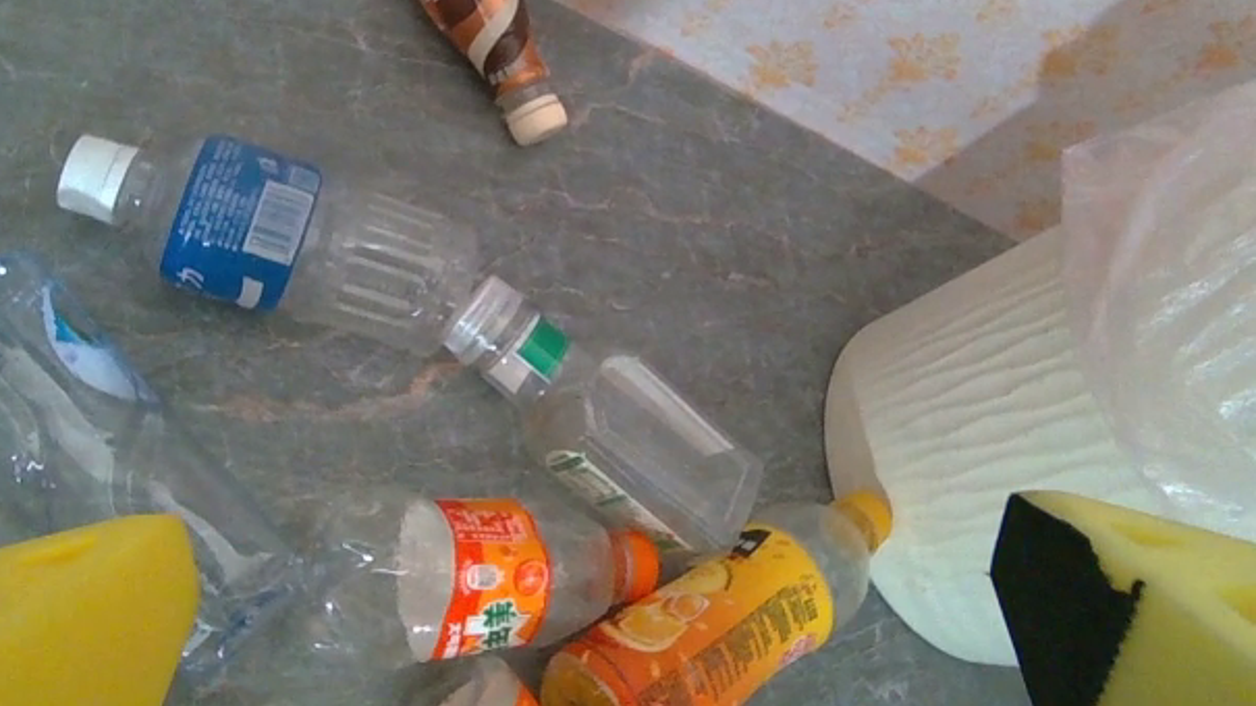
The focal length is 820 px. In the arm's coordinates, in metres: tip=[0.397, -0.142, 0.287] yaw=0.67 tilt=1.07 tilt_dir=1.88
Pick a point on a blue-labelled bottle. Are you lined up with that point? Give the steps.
Blue-labelled bottle: at (67, 441)
Going straight down, the gripper lands at: (225, 631)
Offset right in the picture ≈ -0.059 m
Offset up in the picture ≈ 0.053 m
Picture right, in the arm's axes = (cos(yaw), sin(yaw)) = (cos(0.67), sin(0.67)) = (0.784, 0.621)
Picture up, in the arm's axes = (-sin(yaw), cos(yaw)) = (-0.621, 0.784)
Move = offset right × picture right + offset up × picture up = -0.059 × (0.784, 0.621) + 0.053 × (-0.621, 0.784) = (-0.079, 0.005) m
Goal = tip + move = (0.397, -0.142) + (-0.079, 0.005) = (0.318, -0.137) m
Length of the move = √((-0.079)² + 0.005²) = 0.079 m
Lined up (within 0.02 m)? 0.079 ≥ 0.02, so no
